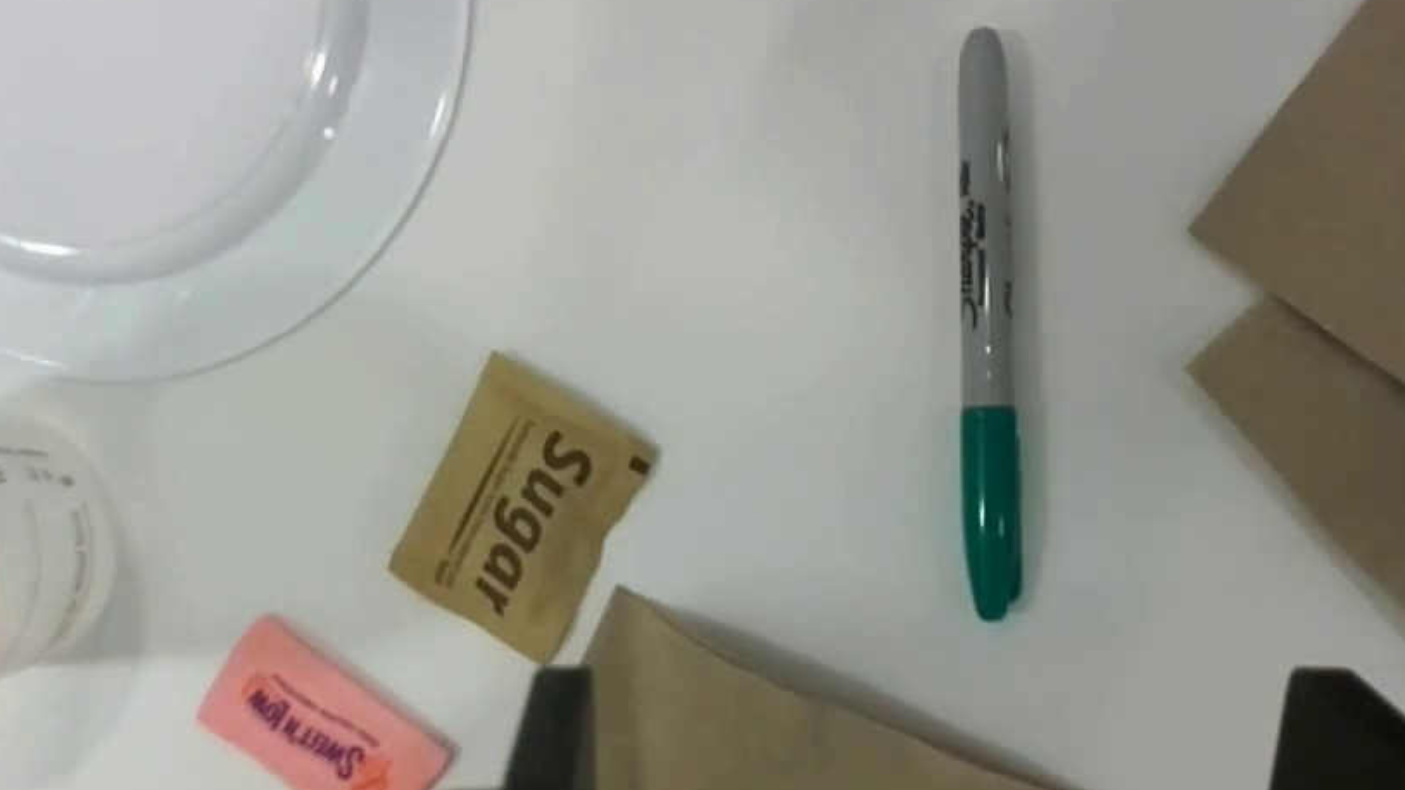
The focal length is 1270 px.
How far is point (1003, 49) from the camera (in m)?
0.29
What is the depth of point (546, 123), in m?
0.31
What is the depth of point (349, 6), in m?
0.31
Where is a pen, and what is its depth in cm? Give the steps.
Location: (986, 181)
Opposite edges: (980, 28), (994, 619)
Apparent size = sqrt((994 - 980)**2 + (619 - 28)**2) = 591 px
True size ~ 13.8 cm
Distance from the camera = focal length * true size / apparent size = 1270 * 13.8 / 591 = 29.7 cm
